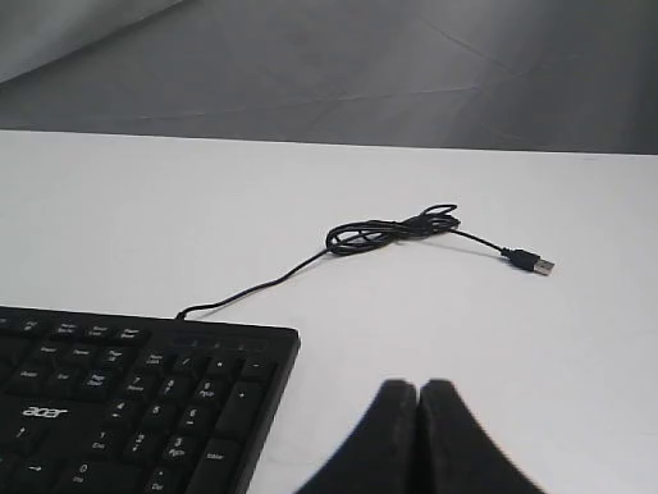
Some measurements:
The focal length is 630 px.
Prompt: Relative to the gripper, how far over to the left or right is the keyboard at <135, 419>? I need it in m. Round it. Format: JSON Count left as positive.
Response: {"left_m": 0.14}

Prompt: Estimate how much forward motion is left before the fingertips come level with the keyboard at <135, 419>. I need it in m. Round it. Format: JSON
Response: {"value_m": 0.18}

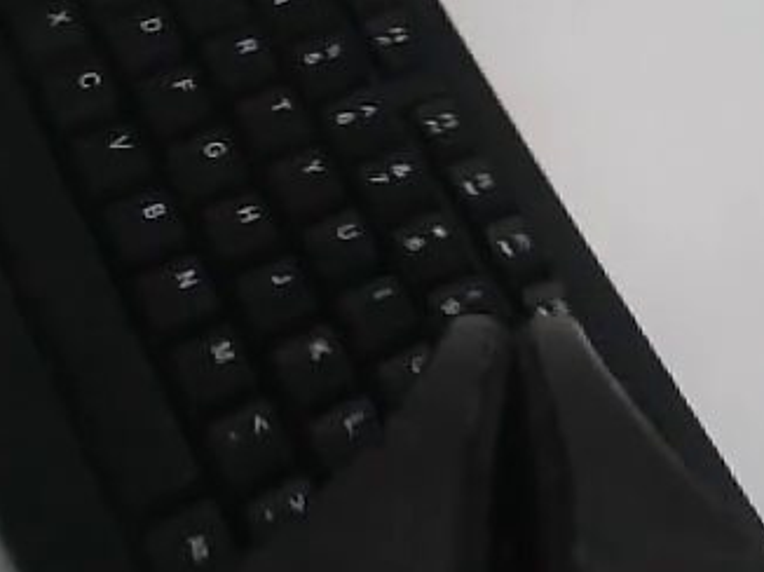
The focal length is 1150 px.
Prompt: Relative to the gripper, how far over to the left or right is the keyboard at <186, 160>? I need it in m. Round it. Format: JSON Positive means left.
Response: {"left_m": 0.07}

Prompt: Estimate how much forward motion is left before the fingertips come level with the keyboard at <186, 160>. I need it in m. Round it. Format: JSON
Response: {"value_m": 0.15}

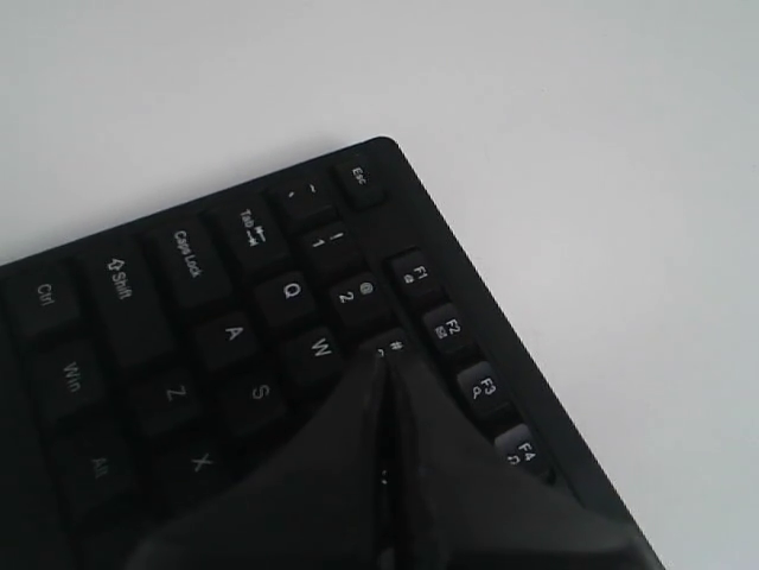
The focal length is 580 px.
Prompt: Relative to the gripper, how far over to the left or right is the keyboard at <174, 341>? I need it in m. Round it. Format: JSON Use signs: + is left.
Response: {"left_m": 0.06}

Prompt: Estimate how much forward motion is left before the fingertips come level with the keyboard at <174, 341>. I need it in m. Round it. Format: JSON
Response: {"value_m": 0.04}

